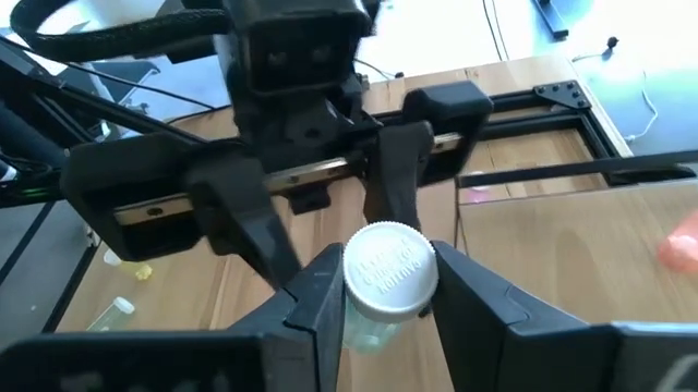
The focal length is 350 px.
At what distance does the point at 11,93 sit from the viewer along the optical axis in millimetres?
440

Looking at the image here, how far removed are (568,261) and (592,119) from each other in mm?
331

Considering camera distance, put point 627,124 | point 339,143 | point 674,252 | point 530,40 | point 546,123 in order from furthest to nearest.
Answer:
point 530,40 > point 627,124 > point 546,123 > point 674,252 > point 339,143

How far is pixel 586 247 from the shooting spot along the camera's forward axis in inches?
9.57

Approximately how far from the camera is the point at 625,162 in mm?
236

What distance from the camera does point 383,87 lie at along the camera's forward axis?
0.64 m

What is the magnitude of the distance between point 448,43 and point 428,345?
1.98 m

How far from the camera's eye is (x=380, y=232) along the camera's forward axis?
0.10 metres

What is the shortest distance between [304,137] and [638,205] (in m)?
0.25

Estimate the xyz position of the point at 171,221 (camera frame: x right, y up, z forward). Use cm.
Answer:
(-8.4, -1.2, 16.1)

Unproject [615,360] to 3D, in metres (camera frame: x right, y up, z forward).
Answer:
(0.029, -0.019, 0.039)

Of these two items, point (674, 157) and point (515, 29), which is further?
point (515, 29)

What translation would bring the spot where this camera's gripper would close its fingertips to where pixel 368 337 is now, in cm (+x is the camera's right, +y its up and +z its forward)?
(-0.7, -2.8, 0.6)

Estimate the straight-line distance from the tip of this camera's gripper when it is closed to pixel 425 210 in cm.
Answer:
36.2

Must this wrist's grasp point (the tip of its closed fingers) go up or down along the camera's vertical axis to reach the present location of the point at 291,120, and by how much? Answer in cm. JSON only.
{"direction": "up", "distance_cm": 5.1}

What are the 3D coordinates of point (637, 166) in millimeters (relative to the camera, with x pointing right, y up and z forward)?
(190, 20, 236)

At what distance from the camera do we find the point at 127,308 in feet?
1.47

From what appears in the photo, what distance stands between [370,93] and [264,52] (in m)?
0.52

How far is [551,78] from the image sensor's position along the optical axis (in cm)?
54.8

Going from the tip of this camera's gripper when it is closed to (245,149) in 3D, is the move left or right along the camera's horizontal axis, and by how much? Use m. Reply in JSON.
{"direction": "left", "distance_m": 0.055}

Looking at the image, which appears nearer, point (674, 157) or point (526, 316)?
point (526, 316)

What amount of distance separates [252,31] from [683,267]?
0.927ft

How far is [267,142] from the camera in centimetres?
15.1

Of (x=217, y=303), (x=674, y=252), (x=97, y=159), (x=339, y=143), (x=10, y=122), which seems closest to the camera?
(x=97, y=159)

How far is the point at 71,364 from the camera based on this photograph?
34 millimetres
